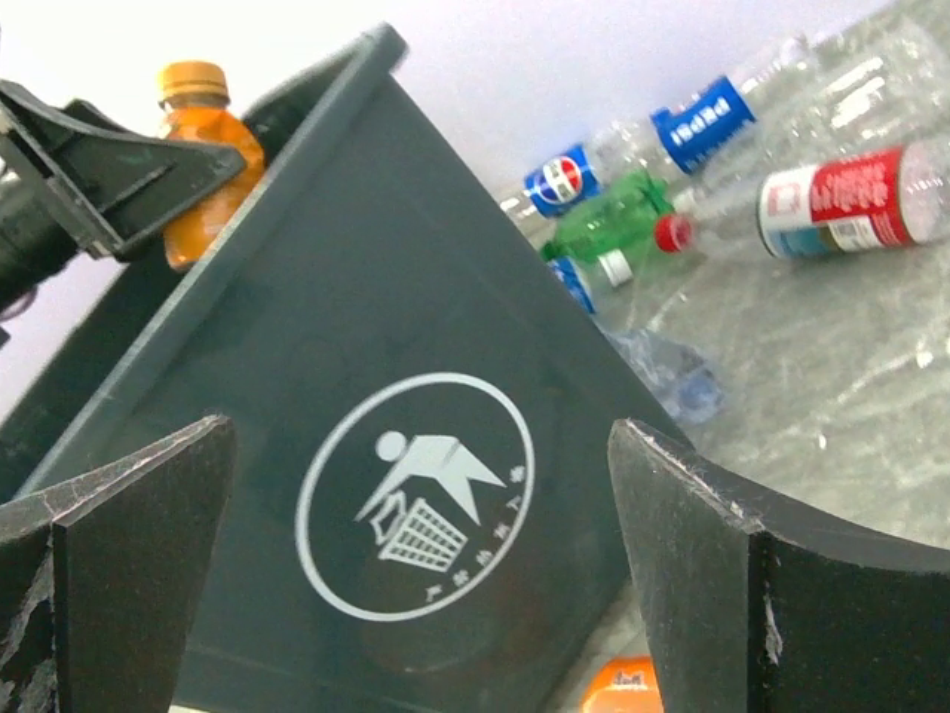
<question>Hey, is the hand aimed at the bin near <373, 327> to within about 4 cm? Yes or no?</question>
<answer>No.</answer>
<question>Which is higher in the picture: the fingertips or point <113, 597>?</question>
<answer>The fingertips are higher in the picture.</answer>
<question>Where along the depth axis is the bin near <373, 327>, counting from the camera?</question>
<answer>28 cm or so.</answer>
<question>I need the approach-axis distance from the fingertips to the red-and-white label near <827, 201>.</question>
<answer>27 cm or so.</answer>
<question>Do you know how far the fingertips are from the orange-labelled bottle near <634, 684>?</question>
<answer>About 26 cm straight-line.</answer>
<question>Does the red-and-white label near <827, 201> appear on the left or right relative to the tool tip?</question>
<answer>I'd say right.</answer>
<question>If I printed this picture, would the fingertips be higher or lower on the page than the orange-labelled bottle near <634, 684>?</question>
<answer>In the picture, the fingertips appear higher than the orange-labelled bottle near <634, 684>.</answer>
